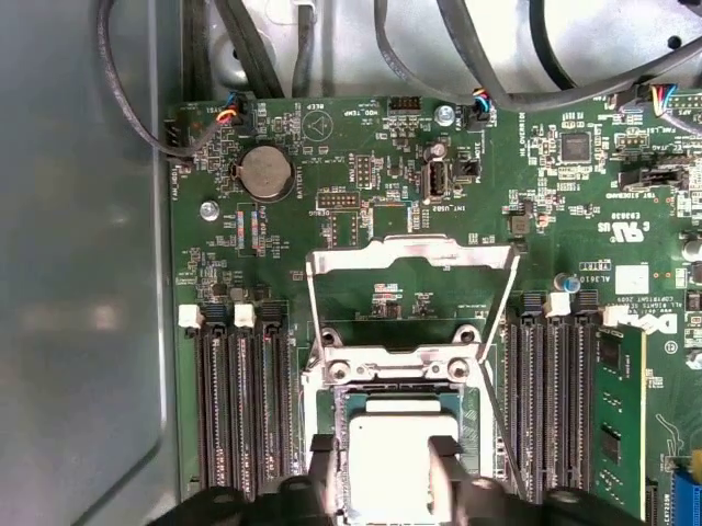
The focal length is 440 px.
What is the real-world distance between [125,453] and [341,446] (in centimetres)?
7.6

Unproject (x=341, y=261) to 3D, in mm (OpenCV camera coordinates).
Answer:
(-3, -2, 124)

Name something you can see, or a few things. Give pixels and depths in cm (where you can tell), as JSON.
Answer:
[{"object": "chip", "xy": [394, 456], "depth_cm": 16.7}, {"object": "cover", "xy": [412, 255]}, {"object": "socket", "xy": [329, 372], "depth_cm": 16.8}]

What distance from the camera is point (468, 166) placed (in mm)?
163

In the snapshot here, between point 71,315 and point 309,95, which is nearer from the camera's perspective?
point 71,315

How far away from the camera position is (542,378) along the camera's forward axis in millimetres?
171

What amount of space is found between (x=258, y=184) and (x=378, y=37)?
7.1 cm

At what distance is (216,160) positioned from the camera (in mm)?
174

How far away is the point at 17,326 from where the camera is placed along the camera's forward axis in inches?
3.89

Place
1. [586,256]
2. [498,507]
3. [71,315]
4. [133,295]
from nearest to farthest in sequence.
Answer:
[498,507] < [71,315] < [133,295] < [586,256]

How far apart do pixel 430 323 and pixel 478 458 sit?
0.192 feet

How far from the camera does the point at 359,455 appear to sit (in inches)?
6.62

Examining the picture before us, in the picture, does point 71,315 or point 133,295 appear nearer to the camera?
point 71,315

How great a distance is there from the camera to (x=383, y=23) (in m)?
0.123

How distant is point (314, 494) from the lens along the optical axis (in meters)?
0.098

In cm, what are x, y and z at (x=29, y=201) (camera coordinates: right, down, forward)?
(-7.8, -1.6, 10.3)

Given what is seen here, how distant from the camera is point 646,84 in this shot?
6.08 inches

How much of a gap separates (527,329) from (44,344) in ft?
0.516
